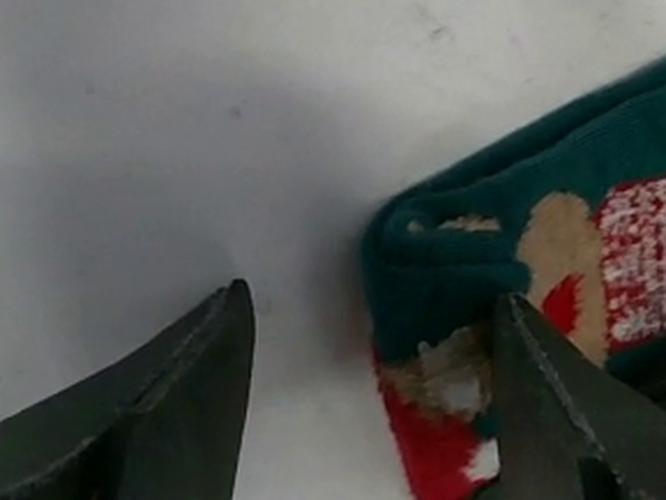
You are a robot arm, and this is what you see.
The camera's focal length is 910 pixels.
The depth of the spot at 404,238 is 15.7 cm.
Measured from the camera, the spot at 651,111 is 16.7 cm away.
Relative to the camera, the spot at 263,411 sits at a depth of 17.0 cm.
The distance between the camera and the spot at 429,190 comes out to 15.9 cm.
The z-distance from the camera to the spot at 127,395 is 9.9 cm.
